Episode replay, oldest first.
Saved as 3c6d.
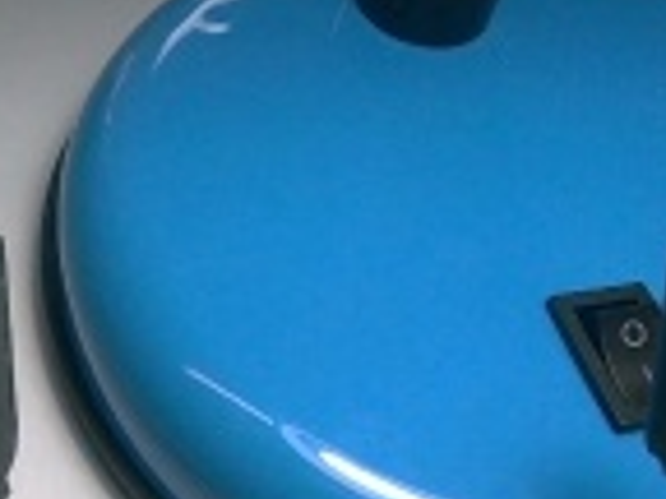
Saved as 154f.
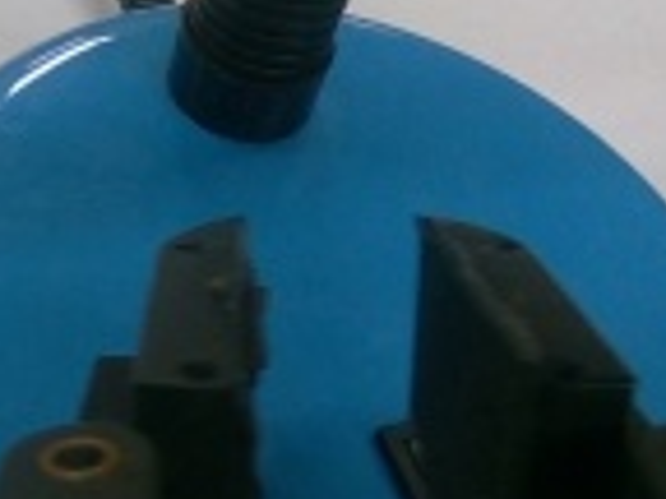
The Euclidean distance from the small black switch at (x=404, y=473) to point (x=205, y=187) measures 5 centimeters.
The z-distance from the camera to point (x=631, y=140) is 23 centimeters.
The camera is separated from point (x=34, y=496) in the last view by 7 centimeters.
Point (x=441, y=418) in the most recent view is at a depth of 10 centimeters.
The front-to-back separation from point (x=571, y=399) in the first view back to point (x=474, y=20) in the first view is 4 centimeters.
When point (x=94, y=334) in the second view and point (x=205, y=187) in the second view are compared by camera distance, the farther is point (x=205, y=187) in the second view.
